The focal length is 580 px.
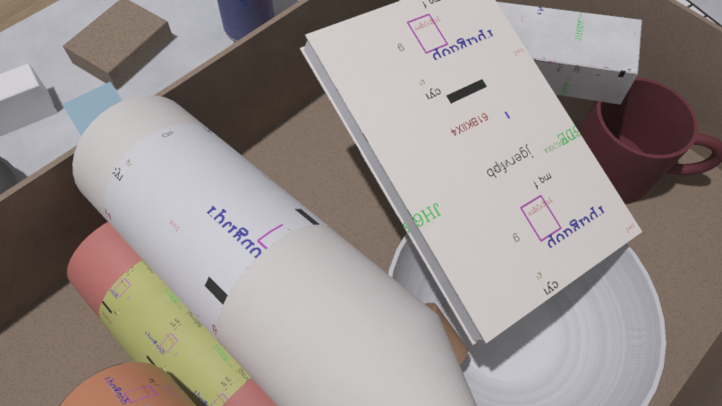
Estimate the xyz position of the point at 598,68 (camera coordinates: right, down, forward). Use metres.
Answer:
(0.176, -0.100, 0.429)

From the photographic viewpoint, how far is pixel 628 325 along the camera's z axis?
0.42 metres

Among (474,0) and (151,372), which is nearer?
(151,372)

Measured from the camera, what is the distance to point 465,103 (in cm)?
39.5

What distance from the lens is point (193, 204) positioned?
31.0 cm

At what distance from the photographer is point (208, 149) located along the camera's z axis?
340 mm

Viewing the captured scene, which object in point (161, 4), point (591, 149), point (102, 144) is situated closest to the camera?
point (102, 144)

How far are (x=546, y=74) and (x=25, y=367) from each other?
1.475 ft

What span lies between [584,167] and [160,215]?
287 mm

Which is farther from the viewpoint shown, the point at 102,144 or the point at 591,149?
the point at 591,149

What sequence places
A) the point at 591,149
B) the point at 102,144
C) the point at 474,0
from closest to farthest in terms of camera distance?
the point at 102,144 → the point at 474,0 → the point at 591,149

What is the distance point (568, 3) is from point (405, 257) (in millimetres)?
297

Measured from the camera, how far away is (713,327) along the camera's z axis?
45.8 centimetres

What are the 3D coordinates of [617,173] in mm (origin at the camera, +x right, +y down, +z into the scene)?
(208, -24, 469)

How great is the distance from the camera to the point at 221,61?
16.57 inches

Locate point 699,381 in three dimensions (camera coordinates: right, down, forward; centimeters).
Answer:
(24.1, 12.7, 41.3)

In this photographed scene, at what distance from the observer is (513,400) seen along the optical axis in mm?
418

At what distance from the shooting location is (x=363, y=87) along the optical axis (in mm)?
374

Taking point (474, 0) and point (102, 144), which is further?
point (474, 0)

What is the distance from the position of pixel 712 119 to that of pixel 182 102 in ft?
1.45

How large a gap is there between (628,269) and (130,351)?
0.35 m

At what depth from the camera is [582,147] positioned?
41.6 cm

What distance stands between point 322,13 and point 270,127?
0.12 meters
